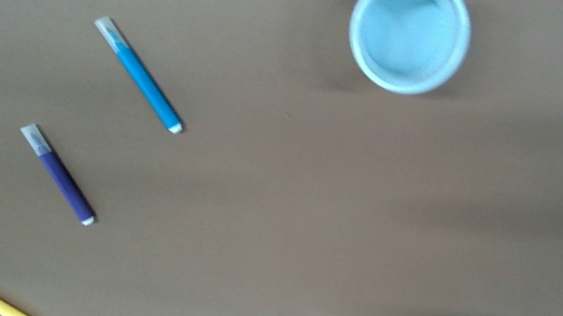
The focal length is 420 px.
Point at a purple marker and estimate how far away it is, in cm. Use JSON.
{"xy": [48, 158], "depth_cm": 49.4}
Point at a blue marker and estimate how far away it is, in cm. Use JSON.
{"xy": [146, 84], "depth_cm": 44.9}
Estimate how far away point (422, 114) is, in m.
0.44
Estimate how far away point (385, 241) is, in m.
0.51
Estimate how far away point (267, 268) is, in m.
0.54
